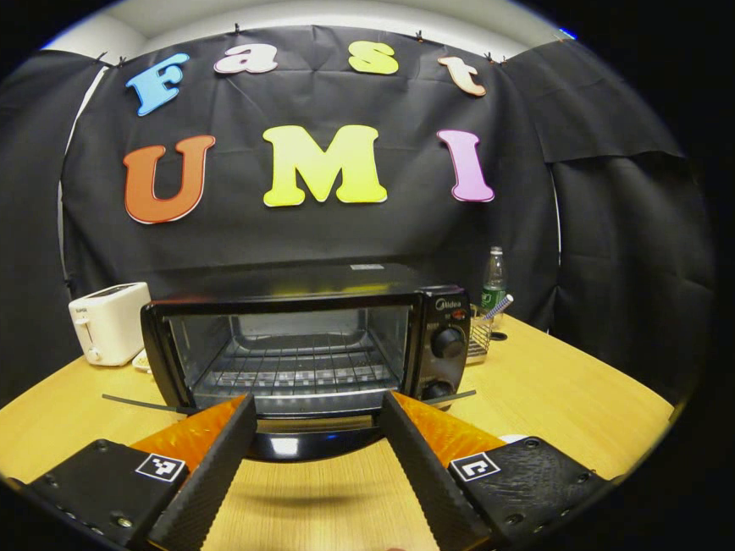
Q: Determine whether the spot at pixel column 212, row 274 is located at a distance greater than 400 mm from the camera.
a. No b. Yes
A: b.
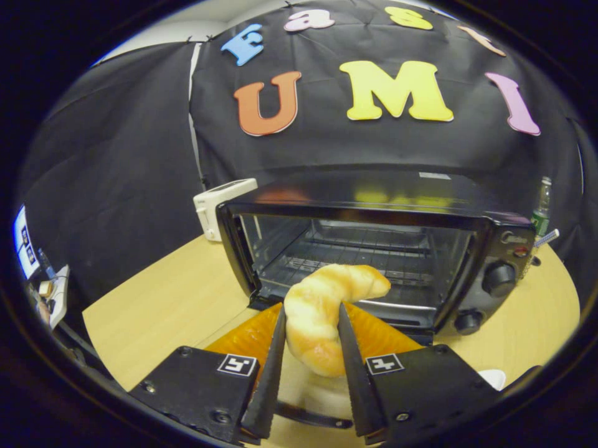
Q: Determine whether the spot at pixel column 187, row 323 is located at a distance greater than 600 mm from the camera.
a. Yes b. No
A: b.
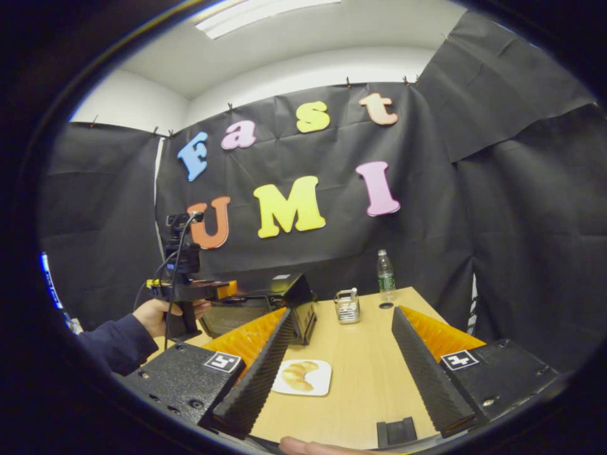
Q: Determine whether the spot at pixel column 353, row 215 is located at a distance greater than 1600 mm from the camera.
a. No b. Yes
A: a.
